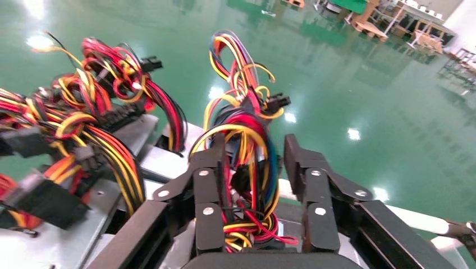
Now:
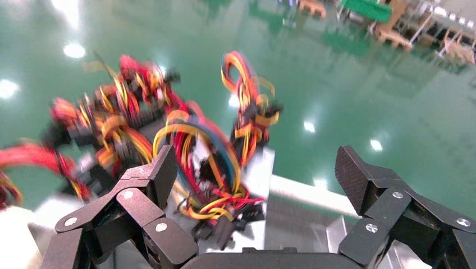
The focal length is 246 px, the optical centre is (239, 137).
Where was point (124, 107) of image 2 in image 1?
[91, 101]
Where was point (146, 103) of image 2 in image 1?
[120, 98]
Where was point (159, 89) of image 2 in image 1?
[136, 80]
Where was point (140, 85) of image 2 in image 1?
[110, 74]
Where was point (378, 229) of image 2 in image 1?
on the gripper
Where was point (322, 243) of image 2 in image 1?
hidden
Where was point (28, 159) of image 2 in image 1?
out of view
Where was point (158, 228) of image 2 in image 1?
on the gripper
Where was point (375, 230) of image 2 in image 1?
on the gripper
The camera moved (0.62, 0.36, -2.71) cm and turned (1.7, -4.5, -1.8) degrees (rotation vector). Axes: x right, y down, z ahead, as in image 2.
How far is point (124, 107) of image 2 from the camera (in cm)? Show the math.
Same point in image 1: (91, 101)
Lens distortion: small
With the camera's turn undone = (91, 101) rotated by (-1.7, 4.5, 1.8) degrees = (118, 106)
Disparity in x = 118 - 124 = -6 px, too small to triangulate
Depth ≈ 29.3 cm
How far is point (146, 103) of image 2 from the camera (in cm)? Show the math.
Same point in image 1: (120, 98)
Lens distortion: small
With the camera's turn undone = (120, 98) rotated by (-1.7, 4.5, 1.8) degrees = (145, 103)
Disparity in x = 145 - 146 = -1 px, too small to triangulate
Depth ≈ 30.4 cm
